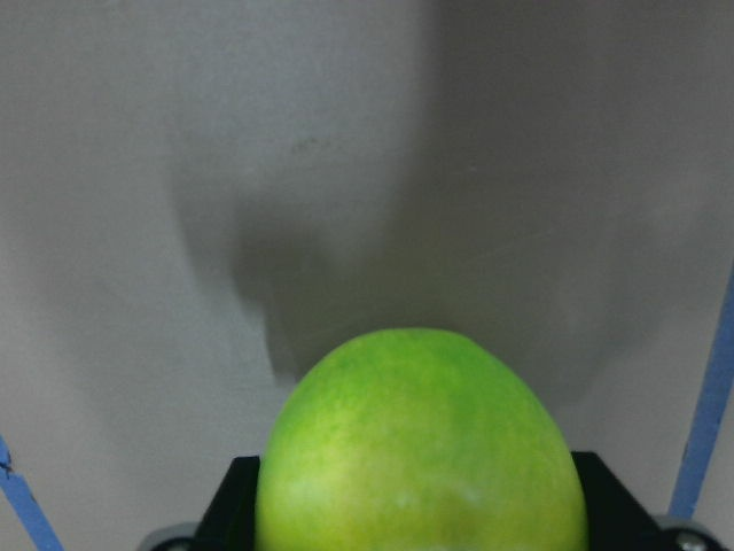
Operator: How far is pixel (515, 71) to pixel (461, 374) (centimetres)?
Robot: About 7.4 cm, straight-line.
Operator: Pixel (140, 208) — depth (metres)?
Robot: Estimated at 0.140 m.
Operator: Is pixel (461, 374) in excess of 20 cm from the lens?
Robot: No
